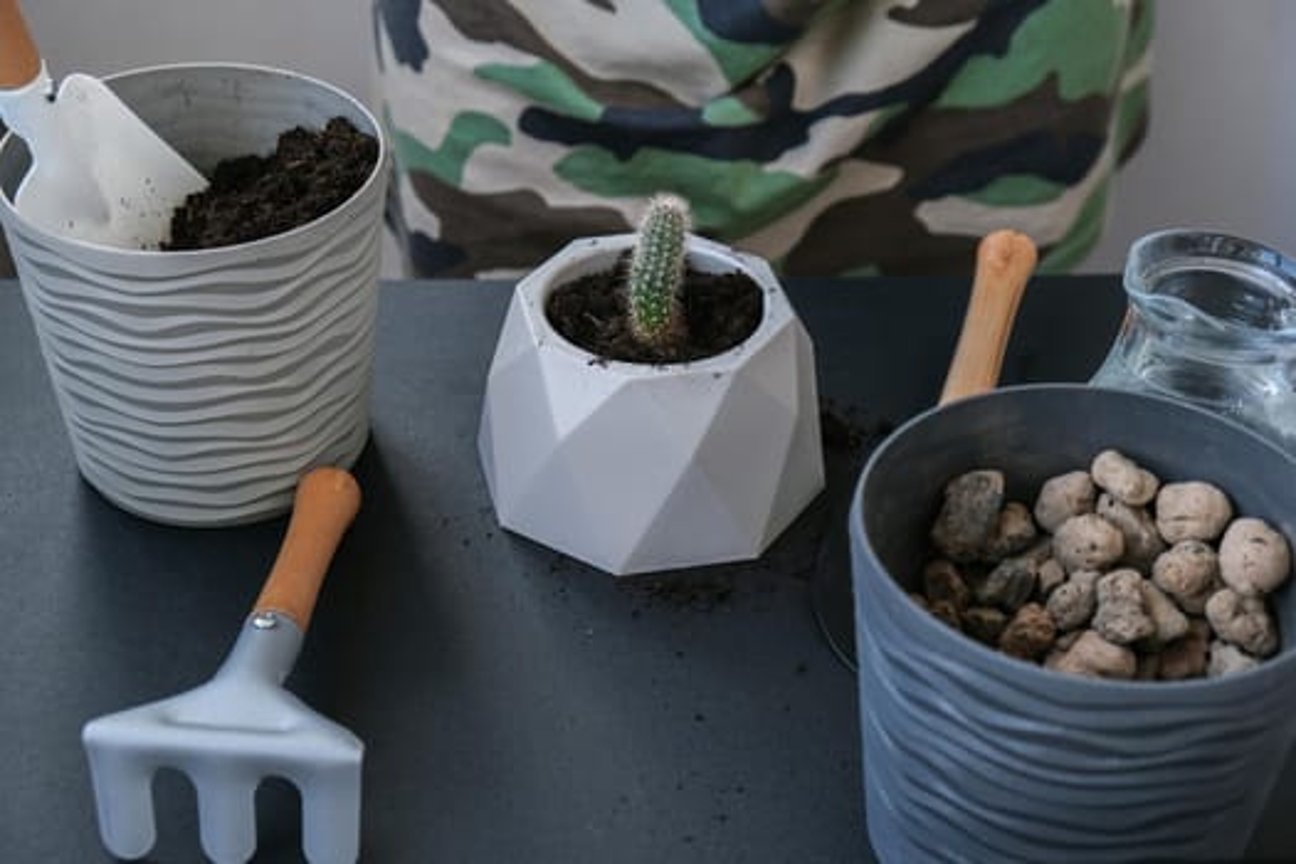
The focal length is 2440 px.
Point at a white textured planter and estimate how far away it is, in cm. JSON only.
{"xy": [650, 430], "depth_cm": 88.0}
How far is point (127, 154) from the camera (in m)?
0.92
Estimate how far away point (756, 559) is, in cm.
92.5
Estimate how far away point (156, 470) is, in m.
0.92
